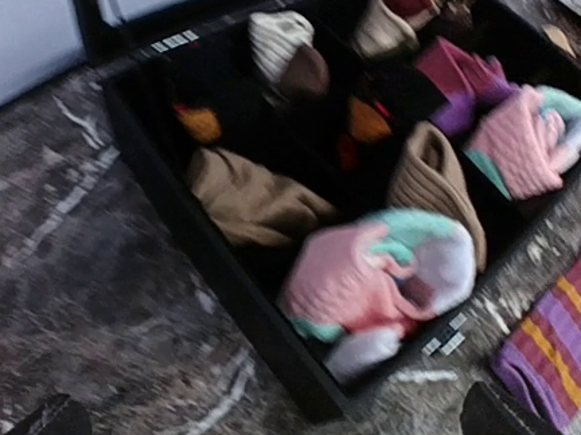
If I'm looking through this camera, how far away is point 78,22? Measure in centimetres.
Around 23.7 cm.

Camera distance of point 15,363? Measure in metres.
That's 0.245 m.

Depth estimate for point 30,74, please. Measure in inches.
The camera is 14.2 in from point 30,74.

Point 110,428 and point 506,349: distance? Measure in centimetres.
About 25.5 cm, straight-line.

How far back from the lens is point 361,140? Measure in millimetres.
Approximately 301 mm.

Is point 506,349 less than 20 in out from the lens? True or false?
True.

